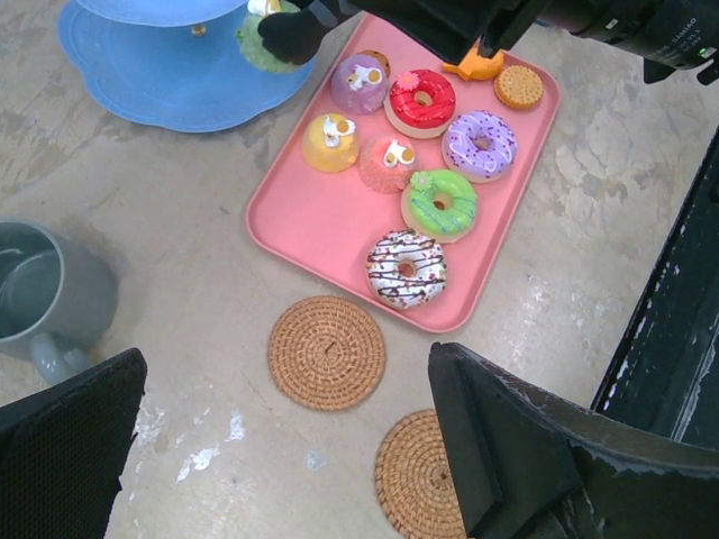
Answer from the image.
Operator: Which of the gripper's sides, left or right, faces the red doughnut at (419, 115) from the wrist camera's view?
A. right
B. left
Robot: A
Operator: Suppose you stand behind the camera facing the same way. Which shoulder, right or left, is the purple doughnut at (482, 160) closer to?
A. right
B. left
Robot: A
